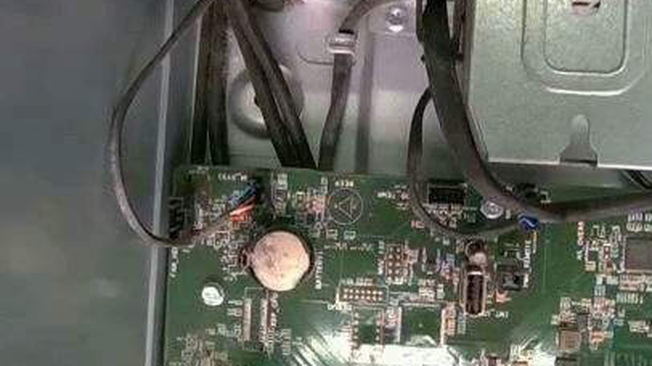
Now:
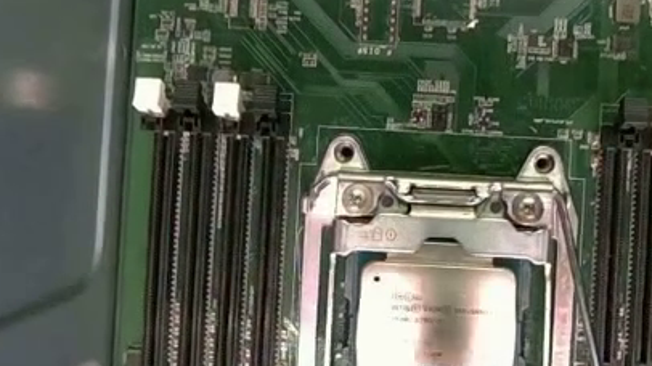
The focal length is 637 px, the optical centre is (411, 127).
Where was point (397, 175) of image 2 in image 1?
out of view
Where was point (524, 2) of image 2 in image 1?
[485, 330]
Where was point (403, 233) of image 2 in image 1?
out of view
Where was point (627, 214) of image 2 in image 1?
out of view
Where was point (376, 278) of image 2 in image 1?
out of view
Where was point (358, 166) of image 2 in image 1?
out of view
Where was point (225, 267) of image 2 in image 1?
out of view
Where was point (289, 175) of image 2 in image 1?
out of view
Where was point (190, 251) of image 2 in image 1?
out of view
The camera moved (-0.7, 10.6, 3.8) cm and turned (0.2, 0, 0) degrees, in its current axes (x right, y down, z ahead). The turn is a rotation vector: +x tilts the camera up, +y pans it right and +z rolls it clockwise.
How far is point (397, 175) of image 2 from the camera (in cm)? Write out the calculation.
Same point in image 1: out of view, so can't triangulate
Estimated depth ≈ 17.5 cm
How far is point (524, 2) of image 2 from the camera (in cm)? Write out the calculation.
Same point in image 1: (485, 330)
Lens distortion: small
Corrected for the turn = (485, 330) rotated by (-0.2, 0, 0) degrees = (485, 332)
Disparity in y = 332 − 2 = 330 px
Pixels from centre = 332 − 127 = 205 px
Depth = (focal length × move down − pixels from centre × move ahead) / disparity = (637 × 10.6 − 205 × 3.8) / 330 = (6752.2 − 779) / 330 = 5973.2 / 330 = 18.1 cm
